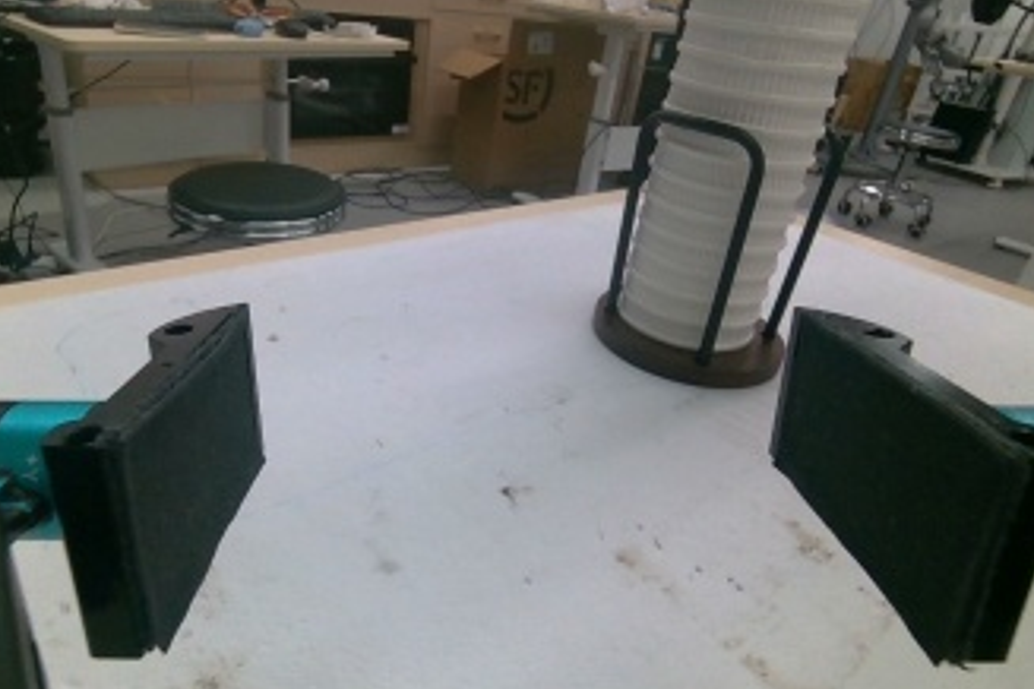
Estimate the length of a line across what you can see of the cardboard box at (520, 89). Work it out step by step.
Real span ≈ 59.9 cm
Opposite edges: (516, 186), (524, 22)
Apparent span = √((524 - 516)² + (186 - 22)²) = 164 px
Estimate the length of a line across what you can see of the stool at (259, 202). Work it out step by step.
Real span ≈ 29.5 cm
Opposite edges: (169, 202), (343, 202)
Apparent span = 343 - 169 = 174 px
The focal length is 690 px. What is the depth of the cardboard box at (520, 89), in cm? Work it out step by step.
Distance from the camera = focal length · real span / apparent span = 690 · 59.9 / 164 = 252.0 cm
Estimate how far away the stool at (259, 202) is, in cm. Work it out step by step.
Distance from the camera = focal length · real span / apparent span = 690 · 29.5 / 174 = 117.0 cm
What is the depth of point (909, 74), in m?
3.734
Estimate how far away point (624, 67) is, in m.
2.279
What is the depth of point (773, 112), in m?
0.308
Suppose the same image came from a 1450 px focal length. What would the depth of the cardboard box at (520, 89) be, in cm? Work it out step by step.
Distance from the camera = focal length · real span / apparent span = 1450 · 59.9 / 164 = 529.6 cm
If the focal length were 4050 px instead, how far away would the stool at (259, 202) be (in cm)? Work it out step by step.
Distance from the camera = focal length · real span / apparent span = 4050 · 29.5 / 174 = 686.6 cm
